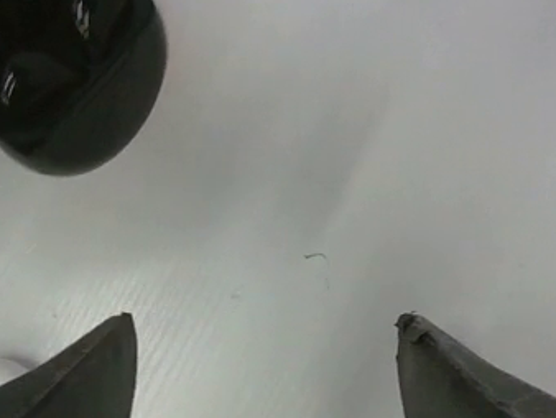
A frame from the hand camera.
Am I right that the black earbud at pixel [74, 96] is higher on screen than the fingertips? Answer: yes
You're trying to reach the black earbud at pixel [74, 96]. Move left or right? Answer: left
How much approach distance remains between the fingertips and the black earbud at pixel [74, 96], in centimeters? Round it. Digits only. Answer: 3
